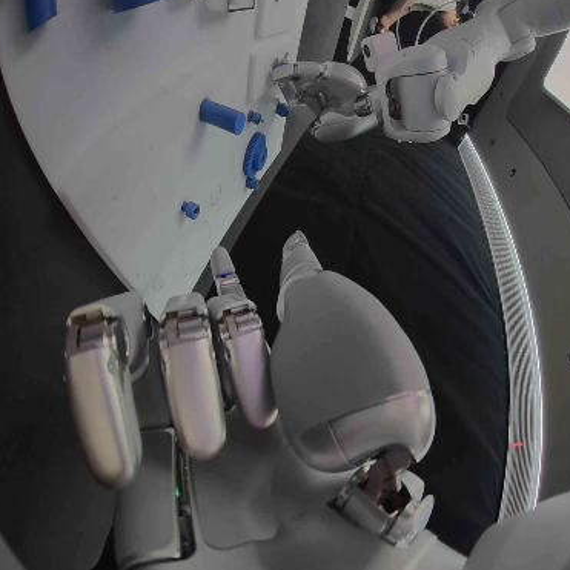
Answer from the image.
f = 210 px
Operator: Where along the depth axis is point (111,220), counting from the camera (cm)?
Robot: 10.2
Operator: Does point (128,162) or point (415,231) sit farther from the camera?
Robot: point (415,231)
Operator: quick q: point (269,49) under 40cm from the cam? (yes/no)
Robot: yes
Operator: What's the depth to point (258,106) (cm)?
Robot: 25.1
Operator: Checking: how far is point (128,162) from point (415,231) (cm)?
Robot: 123.9
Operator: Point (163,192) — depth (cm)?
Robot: 14.2
